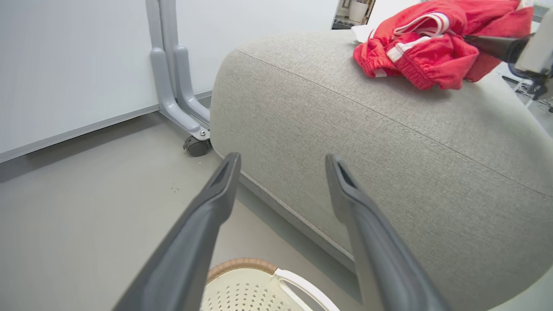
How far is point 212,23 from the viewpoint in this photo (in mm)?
634

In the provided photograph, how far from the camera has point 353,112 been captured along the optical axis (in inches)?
10.38

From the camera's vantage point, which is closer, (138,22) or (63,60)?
(63,60)

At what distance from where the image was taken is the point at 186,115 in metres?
0.61

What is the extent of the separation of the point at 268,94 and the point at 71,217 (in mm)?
457

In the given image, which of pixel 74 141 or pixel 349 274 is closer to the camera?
pixel 349 274

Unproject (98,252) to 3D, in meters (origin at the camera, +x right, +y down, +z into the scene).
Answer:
(-0.321, 0.185, 0.367)

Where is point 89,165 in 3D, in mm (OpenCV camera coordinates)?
(-457, 39, 500)

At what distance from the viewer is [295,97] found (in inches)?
11.71

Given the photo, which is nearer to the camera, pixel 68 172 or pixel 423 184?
pixel 423 184

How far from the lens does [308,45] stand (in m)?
0.35

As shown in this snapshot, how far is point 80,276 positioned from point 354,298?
0.48 meters

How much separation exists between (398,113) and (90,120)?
2.123 ft

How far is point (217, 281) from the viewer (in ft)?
0.83

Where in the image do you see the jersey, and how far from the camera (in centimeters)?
[423,48], 24.0 centimeters

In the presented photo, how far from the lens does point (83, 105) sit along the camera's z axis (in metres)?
0.47

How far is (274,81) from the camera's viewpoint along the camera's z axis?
12.40 inches

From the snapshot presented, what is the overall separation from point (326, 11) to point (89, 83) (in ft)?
3.56
